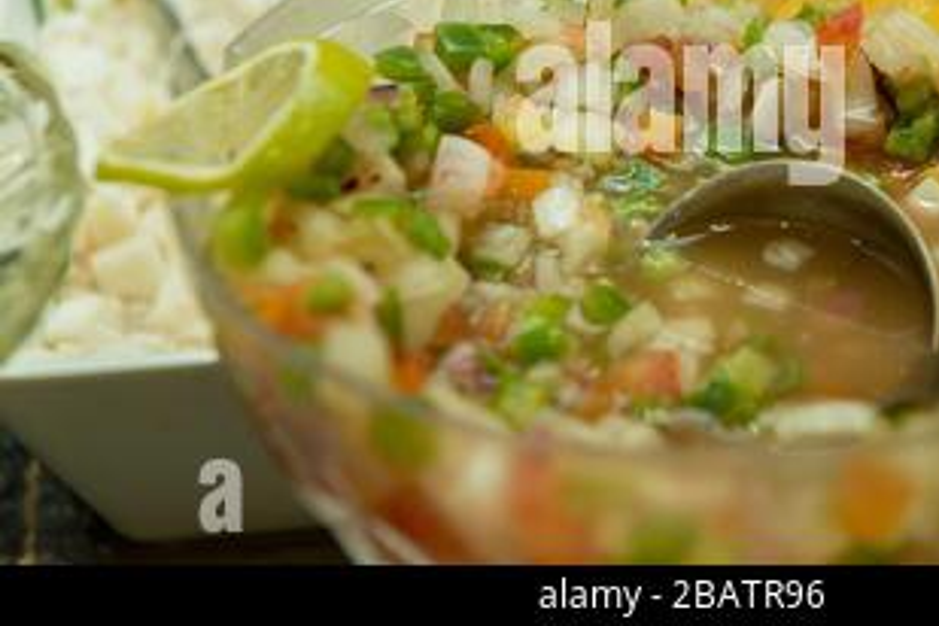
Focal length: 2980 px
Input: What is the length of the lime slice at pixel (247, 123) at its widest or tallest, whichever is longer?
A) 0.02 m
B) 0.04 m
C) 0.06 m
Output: C) 0.06 m
